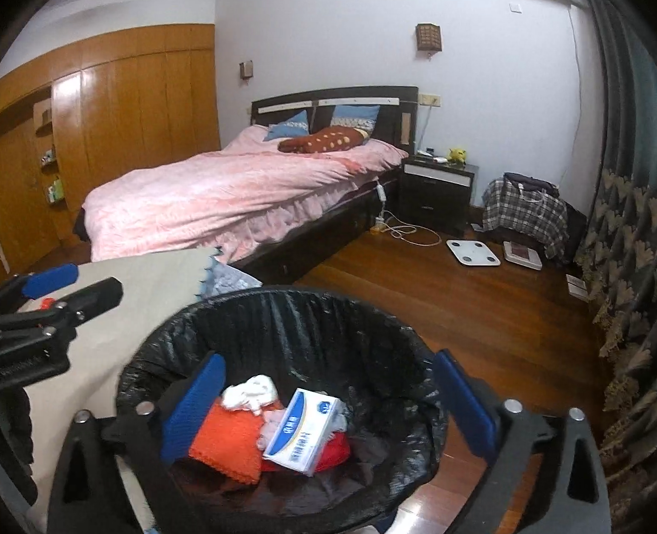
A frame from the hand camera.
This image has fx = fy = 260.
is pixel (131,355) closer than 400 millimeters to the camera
Yes.
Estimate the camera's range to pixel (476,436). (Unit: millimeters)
64 millimeters.
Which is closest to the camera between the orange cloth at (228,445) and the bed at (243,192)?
The orange cloth.
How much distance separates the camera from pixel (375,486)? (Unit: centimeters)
13.2 centimeters.
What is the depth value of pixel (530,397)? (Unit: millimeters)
625 millimeters.
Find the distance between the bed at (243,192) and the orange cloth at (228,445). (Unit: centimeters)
87.5 centimeters.
